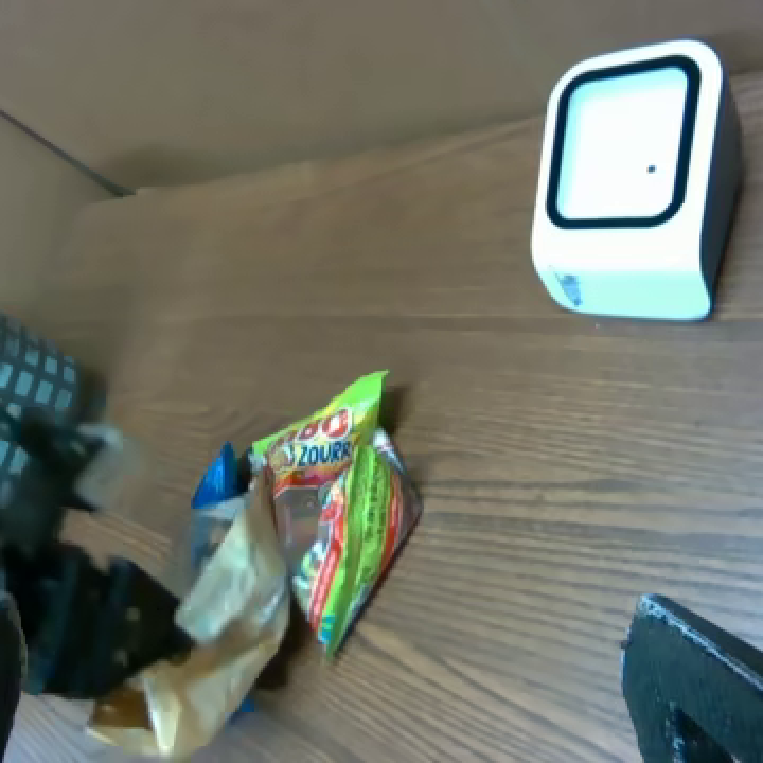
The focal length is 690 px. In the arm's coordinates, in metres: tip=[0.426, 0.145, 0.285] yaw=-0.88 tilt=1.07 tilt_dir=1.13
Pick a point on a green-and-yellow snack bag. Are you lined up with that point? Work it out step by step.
Green-and-yellow snack bag: at (344, 505)
Where the gripper would land if lowered vertically: (730, 706)
Error right in the image: about -0.176 m
Error up in the image: about 0.113 m
Image right, in the arm's axes = (cos(yaw), sin(yaw)) = (cos(-0.88), sin(-0.88)) = (0.637, -0.771)
Image up, in the arm's axes = (-sin(yaw), cos(yaw)) = (0.771, 0.637)
Move = error right * image right + error up * image up = -0.176 * (0.637, -0.771) + 0.113 * (0.771, 0.637) = (-0.025, 0.208) m
New position = tip + move = (0.426, 0.145) + (-0.025, 0.208) = (0.401, 0.353) m
Distance to move = sqrt((-0.025)^2 + 0.208^2) = 0.209 m
Lined up (within 0.02 m)? 0.209 >= 0.02, so no
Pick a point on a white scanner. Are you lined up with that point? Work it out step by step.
White scanner: at (634, 181)
Where the gripper would land if lowered vertically: (730, 706)
Error right in the image: about 0.027 m, after correcting for the viewing angle (in raw pixels, the point is left of the landing spot)
Error up in the image: about 0.236 m
Image right, in the arm's axes = (cos(yaw), sin(yaw)) = (cos(-0.88), sin(-0.88)) = (0.637, -0.771)
Image up, in the arm's axes = (-sin(yaw), cos(yaw)) = (0.771, 0.637)
Move = error right * image right + error up * image up = 0.027 * (0.637, -0.771) + 0.236 * (0.771, 0.637) = (0.199, 0.130) m
New position = tip + move = (0.426, 0.145) + (0.199, 0.130) = (0.625, 0.275) m
Distance to move = sqrt(0.199^2 + 0.130^2) = 0.238 m
Lined up (within 0.02 m)? 0.238 >= 0.02, so no
